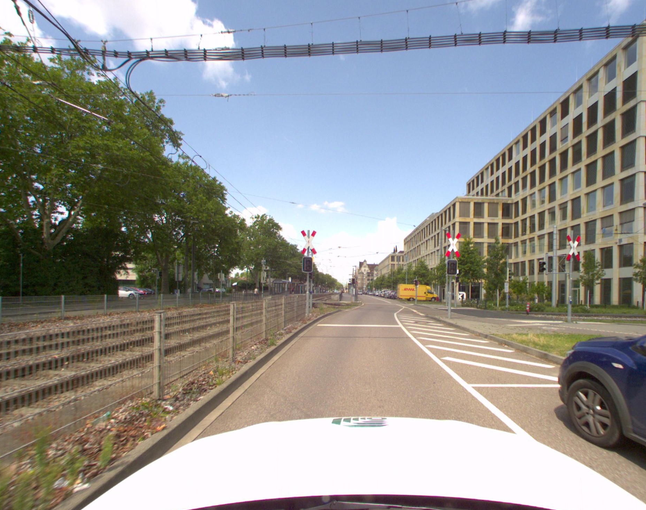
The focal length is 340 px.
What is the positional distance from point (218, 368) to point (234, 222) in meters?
38.2

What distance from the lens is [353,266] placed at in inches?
1818

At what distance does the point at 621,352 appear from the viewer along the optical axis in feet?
8.99

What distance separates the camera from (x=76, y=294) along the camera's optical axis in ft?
94.0

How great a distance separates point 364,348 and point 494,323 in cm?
819

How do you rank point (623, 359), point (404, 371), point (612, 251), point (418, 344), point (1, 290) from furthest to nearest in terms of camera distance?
1. point (612, 251)
2. point (1, 290)
3. point (418, 344)
4. point (404, 371)
5. point (623, 359)

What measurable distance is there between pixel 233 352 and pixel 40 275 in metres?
26.4

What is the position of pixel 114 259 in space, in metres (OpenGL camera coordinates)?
(-19.11, -0.57, -33.56)

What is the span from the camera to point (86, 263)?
2991 cm

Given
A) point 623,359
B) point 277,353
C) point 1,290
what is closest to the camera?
point 623,359

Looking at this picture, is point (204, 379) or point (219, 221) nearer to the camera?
point (204, 379)

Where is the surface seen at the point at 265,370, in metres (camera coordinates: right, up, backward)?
(-1.06, -2.16, -6.31)

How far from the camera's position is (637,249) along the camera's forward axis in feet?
108

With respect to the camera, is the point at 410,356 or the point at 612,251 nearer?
the point at 410,356

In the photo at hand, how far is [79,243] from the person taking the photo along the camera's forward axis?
1131 inches

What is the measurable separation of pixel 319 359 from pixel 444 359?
2718mm

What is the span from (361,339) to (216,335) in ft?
17.0

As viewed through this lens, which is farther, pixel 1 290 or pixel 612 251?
pixel 612 251

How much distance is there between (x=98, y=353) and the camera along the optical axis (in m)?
3.19

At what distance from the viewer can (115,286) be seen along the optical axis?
34.6 m

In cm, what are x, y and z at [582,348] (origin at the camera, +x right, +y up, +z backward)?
(271, -95, -319)

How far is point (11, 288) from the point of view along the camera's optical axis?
2458 cm

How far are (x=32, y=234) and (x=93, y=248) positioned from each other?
12.7 ft
